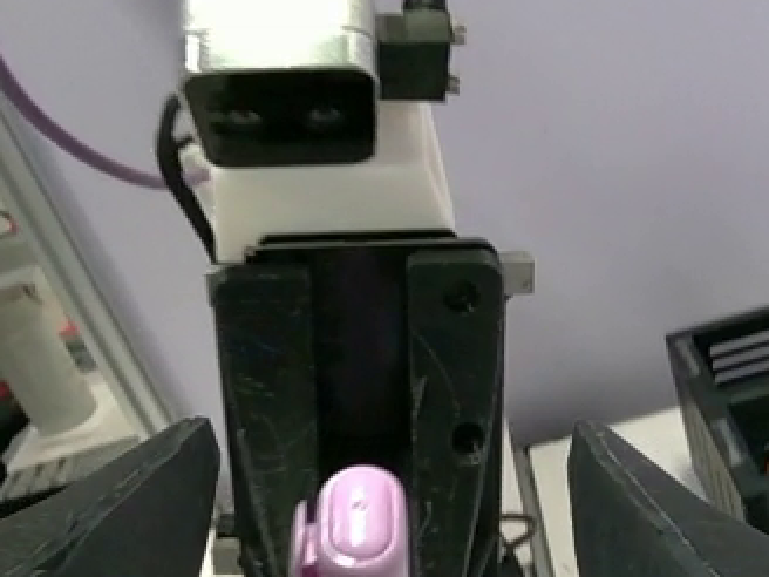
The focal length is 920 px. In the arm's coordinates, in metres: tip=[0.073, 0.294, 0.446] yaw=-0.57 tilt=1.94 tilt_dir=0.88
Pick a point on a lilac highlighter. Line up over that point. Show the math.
Lilac highlighter: pixel (348, 566)
Going straight down, the gripper lands at: (399, 472)
Error right in the picture ≈ -0.008 m
Error up in the picture ≈ -0.017 m
Picture right, in the arm's axes = (cos(yaw), sin(yaw)) = (cos(-0.57), sin(-0.57)) = (0.842, -0.540)
Picture up, in the arm's axes = (-sin(yaw), cos(yaw)) = (0.540, 0.842)
Move = error right × picture right + error up × picture up = -0.008 × (0.842, -0.540) + (-0.017) × (0.540, 0.842) = (-0.016, -0.010) m
New position = tip + move = (0.073, 0.294) + (-0.016, -0.010) = (0.057, 0.284) m
Length of the move = √((-0.016)² + (-0.010)²) = 0.019 m
Lined up already (within 0.02 m)? 0.019 < 0.02, so yes
